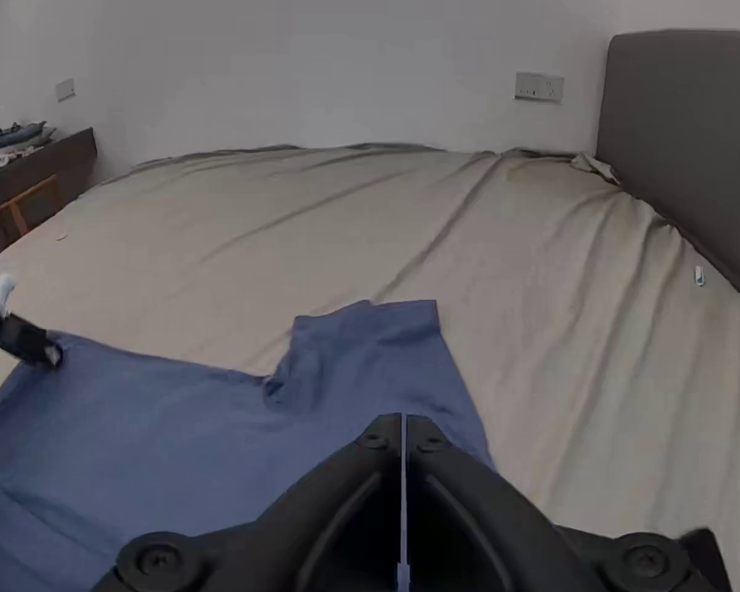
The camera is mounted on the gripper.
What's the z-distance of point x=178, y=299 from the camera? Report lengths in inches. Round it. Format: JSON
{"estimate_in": 19}
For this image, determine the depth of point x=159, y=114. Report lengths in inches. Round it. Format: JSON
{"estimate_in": 47}
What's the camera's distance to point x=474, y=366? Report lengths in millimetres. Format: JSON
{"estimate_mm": 352}
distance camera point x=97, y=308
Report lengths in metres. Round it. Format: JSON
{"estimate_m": 0.46}
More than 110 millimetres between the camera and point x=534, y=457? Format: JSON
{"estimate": true}
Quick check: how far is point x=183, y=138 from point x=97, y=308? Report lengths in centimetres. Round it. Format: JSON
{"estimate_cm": 111}
